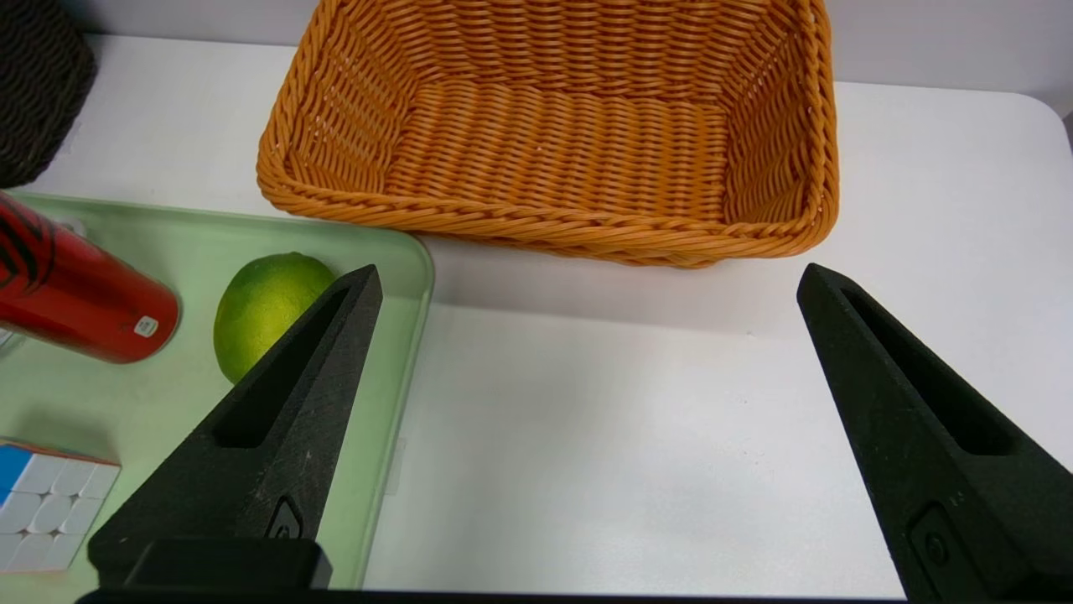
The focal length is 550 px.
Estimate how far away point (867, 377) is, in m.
0.090
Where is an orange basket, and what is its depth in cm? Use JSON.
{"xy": [554, 143], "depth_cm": 37.4}
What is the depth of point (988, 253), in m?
0.337
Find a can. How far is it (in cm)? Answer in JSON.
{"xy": [75, 293], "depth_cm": 27.2}
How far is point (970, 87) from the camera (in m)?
0.385
